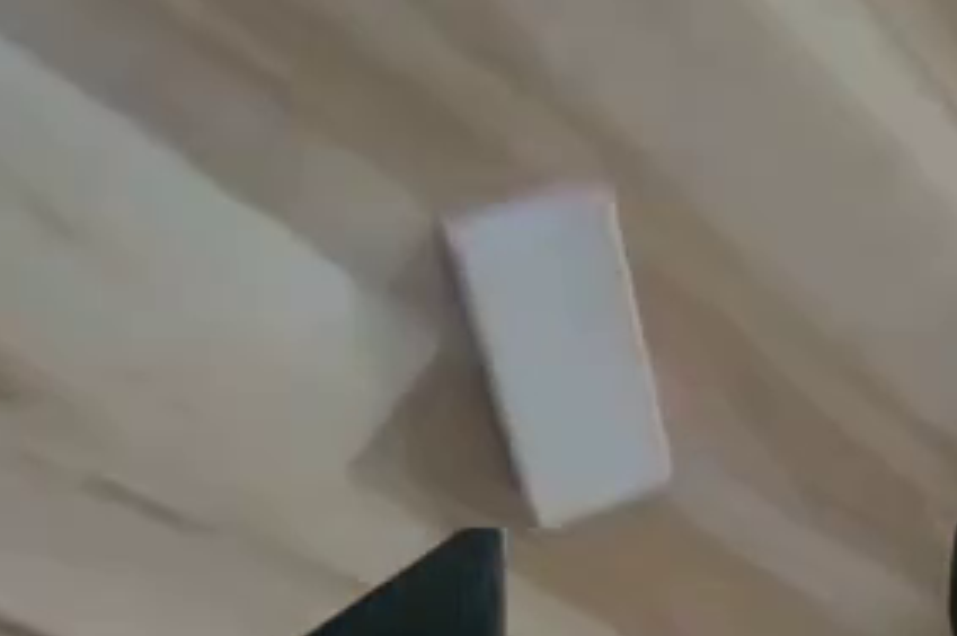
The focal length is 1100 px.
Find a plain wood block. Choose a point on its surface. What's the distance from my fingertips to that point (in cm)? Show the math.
Where the fingertips would meet: pixel (742, 568), depth ≈ 10.9 cm
Plain wood block: pixel (535, 248), depth ≈ 20.0 cm
Ahead = object depth − fingertip depth = 20.0 − 10.9 = 9.1 cm
Right of the fingertips ≈ -2.9 cm
Down from the fingertips ≈ -4.3 cm
Distance = √(ahead² + right² + down²) = √(9.1² + (-2.9)² + (-4.3)²) = 10.5 cm
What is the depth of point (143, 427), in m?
0.20
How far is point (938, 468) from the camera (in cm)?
27.1
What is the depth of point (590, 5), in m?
0.20
